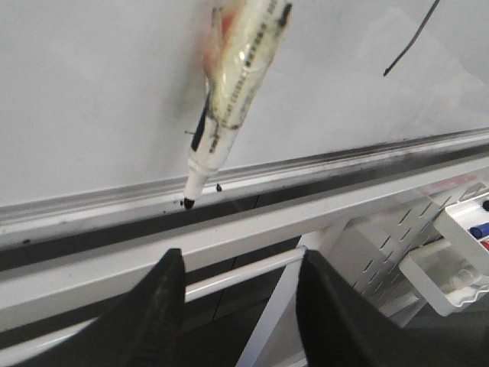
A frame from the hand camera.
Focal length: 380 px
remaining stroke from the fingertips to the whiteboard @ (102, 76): 2.8 cm
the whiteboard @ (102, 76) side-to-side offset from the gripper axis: left 4.5 cm
